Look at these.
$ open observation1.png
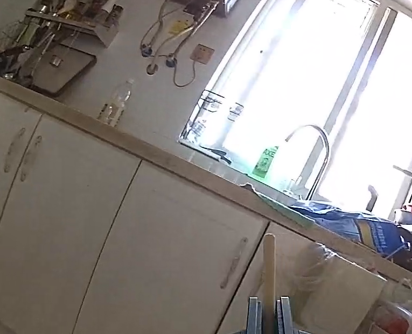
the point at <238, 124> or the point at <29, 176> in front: The point at <29, 176>
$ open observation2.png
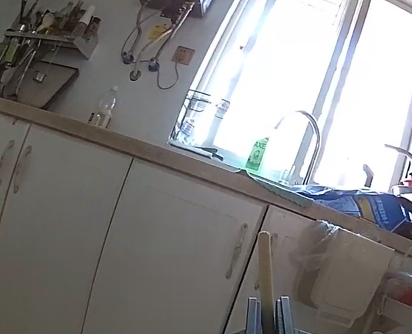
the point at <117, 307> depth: 79.7 cm
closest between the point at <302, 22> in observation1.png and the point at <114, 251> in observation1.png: The point at <114, 251> in observation1.png
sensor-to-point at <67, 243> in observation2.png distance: 83.8 cm
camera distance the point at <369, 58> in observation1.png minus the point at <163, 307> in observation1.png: 74.6 cm
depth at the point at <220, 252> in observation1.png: 81.4 cm
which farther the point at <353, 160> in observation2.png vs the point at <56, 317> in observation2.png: The point at <353, 160> in observation2.png
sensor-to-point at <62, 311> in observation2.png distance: 81.0 cm
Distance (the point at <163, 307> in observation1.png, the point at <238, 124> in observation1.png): 93.6 cm
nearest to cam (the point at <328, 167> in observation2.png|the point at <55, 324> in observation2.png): The point at <55, 324> in observation2.png
